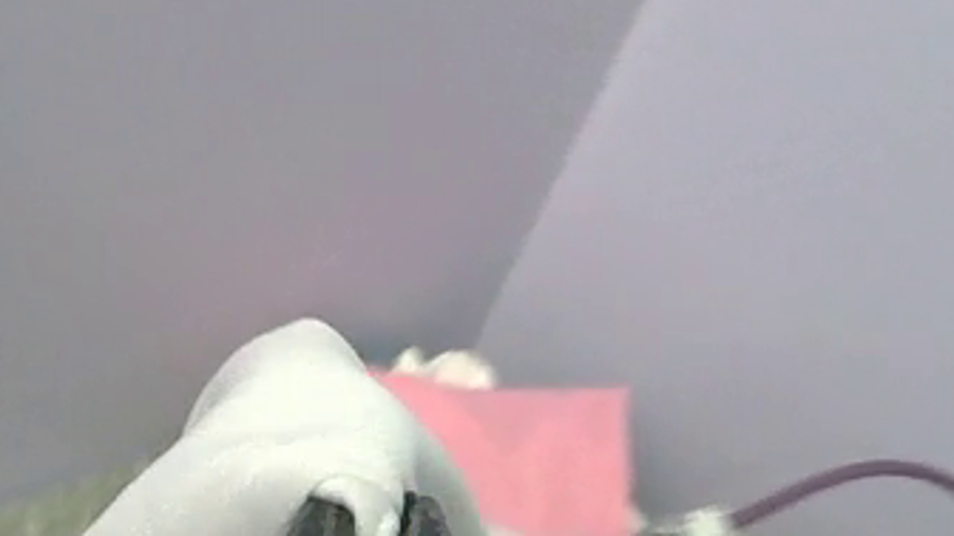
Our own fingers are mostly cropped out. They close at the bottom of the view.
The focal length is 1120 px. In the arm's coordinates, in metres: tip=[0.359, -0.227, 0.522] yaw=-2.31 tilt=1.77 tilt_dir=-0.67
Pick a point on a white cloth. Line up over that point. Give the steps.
White cloth: pixel (293, 421)
Where the gripper would land: (386, 516)
Offset right in the image ~ -0.014 m
Offset up in the image ~ 0.014 m
Image right, in the arm's axes = (cos(yaw), sin(yaw)) = (cos(-2.31), sin(-2.31)) = (-0.674, -0.739)
Image up, in the arm's axes = (-sin(yaw), cos(yaw)) = (0.739, -0.674)
Move = offset right * image right + offset up * image up = -0.014 * (-0.674, -0.739) + 0.014 * (0.739, -0.674) = (0.020, 0.001) m
Target = tip + move = (0.359, -0.227) + (0.020, 0.001) = (0.379, -0.226) m
Distance to move = sqrt(0.020**2 + 0.001**2) = 0.02002 m
Lined up to begin with (within 0.02 m)? 0.02002 >= 0.02, so no
